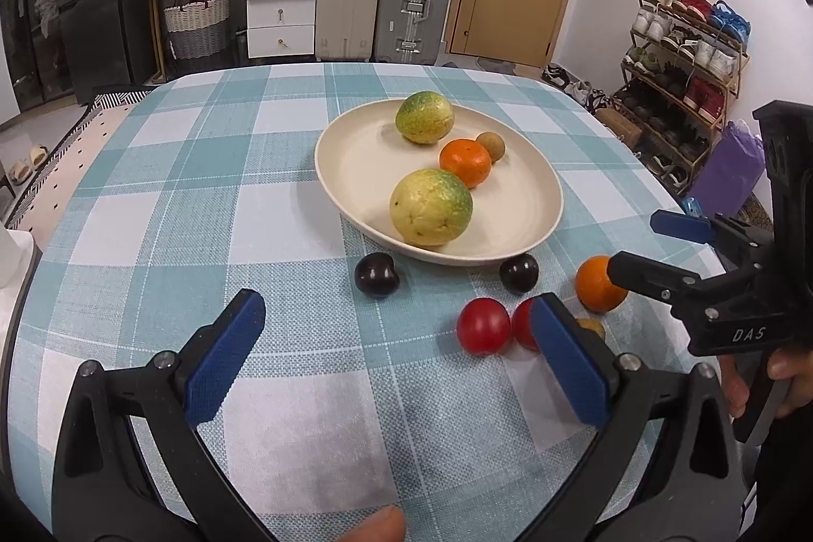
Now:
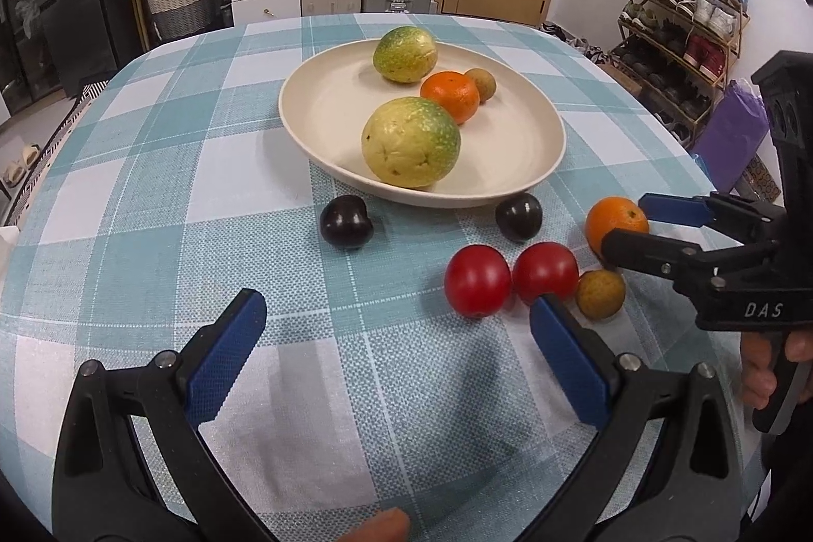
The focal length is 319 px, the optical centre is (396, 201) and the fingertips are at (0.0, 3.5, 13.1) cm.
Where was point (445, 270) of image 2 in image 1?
[457, 317]
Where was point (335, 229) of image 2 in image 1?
[368, 281]
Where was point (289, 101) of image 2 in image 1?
[322, 158]
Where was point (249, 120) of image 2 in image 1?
[282, 170]
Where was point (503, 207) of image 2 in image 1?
[506, 266]
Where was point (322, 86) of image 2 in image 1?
[349, 143]
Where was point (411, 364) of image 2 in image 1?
[428, 391]
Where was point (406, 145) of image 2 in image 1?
[429, 212]
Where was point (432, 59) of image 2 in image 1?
[449, 124]
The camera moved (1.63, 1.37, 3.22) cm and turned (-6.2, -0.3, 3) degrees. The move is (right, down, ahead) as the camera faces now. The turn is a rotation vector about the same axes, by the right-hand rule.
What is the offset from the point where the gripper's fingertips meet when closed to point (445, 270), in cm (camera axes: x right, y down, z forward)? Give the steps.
Same point in image 1: (457, 317)
Lens distortion: too large to triangulate
Depth ~ 15.9 cm
Right of the camera ~ 2.5 cm
Down from the camera ~ 3.6 cm
From the fingertips = (right, down, depth) - fingertips = (2.5, 3.6, 15.9) - (0.0, 3.5, 13.1) = (2.5, 0.1, 2.8) cm
Between the fingers? no
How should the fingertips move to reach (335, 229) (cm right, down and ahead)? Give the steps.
Same point in image 1: (368, 281)
Lens distortion: small
Corrected for the turn = (368, 281) rotated by (6.2, 0.3, -3) degrees = (373, 246)
Parallax in x = 373 - 335 = 38 px
Pixels from centre = 373 - 396 = -23 px
Depth = (focal length * move right - pixels from centre * move ahead) / parallax = (319 * 1.63 - (-23) * 3.22) / 38 = (519.97 - (-74.06)) / 38 = 594.03 / 38 = 15.6 cm
Right of the camera = (x - centre x) * depth / focal length = (335 - 396) * 15.6 / 319 = -3.0 cm
Down from the camera = (y - centre y) * depth / focal length = (229 - 201) * 15.6 / 319 = 1.4 cm
From the fingertips = (right, down, depth) - fingertips = (-3.0, 1.4, 15.6) - (0.0, 3.5, 13.1) = (-3.0, -2.1, 2.5) cm
Between the fingers? no
